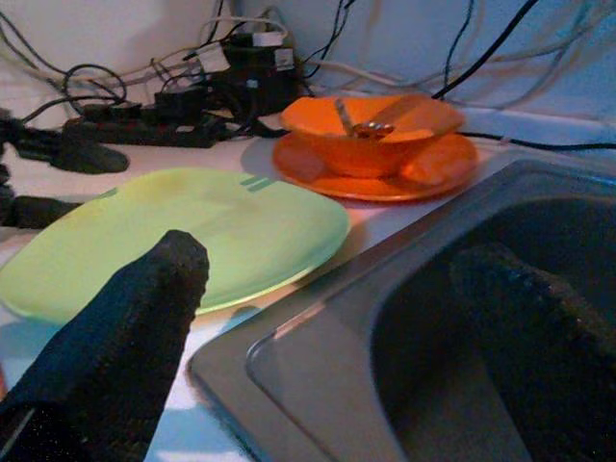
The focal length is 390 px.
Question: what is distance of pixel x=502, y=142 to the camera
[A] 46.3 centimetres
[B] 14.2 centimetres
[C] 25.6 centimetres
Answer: [A] 46.3 centimetres

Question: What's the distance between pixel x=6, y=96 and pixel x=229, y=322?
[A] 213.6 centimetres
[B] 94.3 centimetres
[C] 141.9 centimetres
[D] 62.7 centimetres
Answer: [D] 62.7 centimetres

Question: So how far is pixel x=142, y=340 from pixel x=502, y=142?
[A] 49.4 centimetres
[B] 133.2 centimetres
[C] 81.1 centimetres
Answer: [A] 49.4 centimetres

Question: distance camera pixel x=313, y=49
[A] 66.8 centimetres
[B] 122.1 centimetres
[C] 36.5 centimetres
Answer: [A] 66.8 centimetres

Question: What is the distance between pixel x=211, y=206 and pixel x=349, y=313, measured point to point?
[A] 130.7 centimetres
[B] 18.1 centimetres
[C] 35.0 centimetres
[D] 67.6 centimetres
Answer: [B] 18.1 centimetres

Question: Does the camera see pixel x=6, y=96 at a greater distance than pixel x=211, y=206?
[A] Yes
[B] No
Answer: [A] Yes

